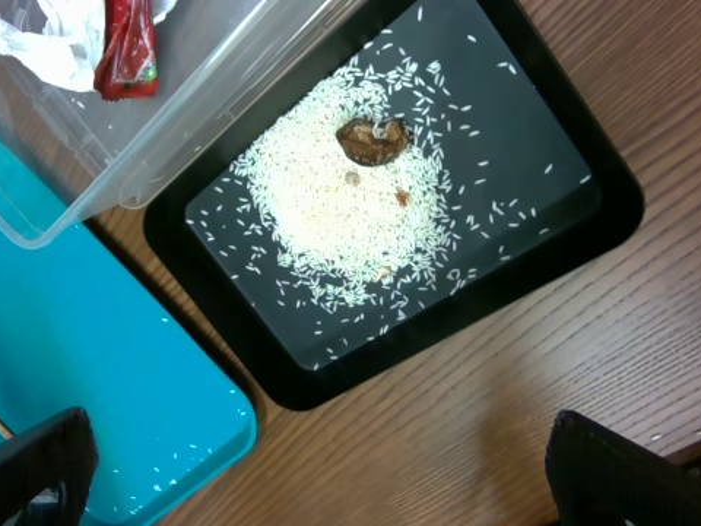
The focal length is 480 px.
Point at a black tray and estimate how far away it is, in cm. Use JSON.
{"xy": [587, 219], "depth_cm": 28.9}
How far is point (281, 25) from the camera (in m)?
0.258
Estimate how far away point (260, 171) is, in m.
0.337
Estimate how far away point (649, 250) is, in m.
0.287
